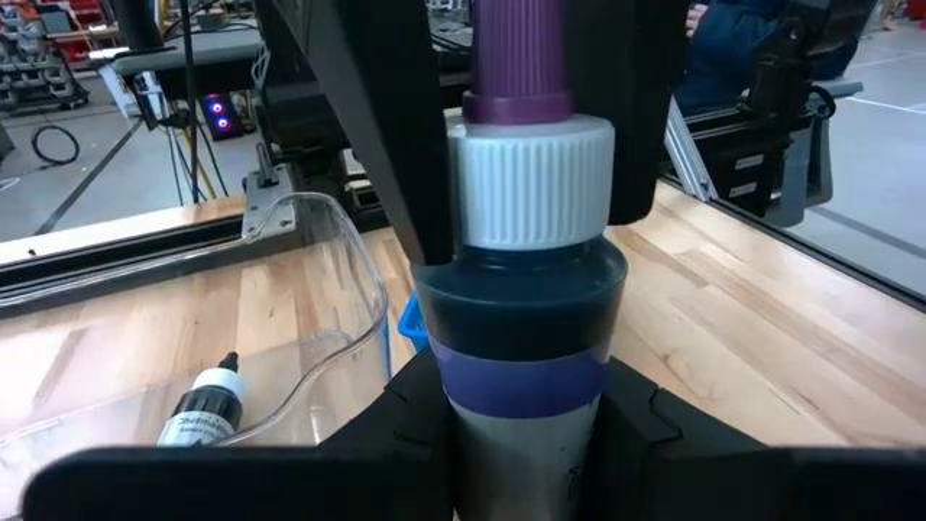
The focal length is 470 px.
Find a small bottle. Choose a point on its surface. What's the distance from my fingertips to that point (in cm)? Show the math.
Where the fingertips would meet: pixel (510, 347), depth ≈ 11.0 cm
Small bottle: pixel (204, 420), depth ≈ 24.0 cm
Forward = object depth − fingertip depth = 24.0 − 11.0 = 13.0 cm
Right of the fingertips ≈ -14.5 cm
Down from the fingertips ≈ 6.1 cm
Straight-line distance = √(forward² + right² + down²) = √(13.0² + (-14.5)² + 6.1²) = 20.4 cm
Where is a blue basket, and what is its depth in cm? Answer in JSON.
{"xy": [413, 332], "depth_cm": 25.6}
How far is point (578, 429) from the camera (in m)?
0.07
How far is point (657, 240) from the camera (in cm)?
42.1
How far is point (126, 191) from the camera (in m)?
2.79
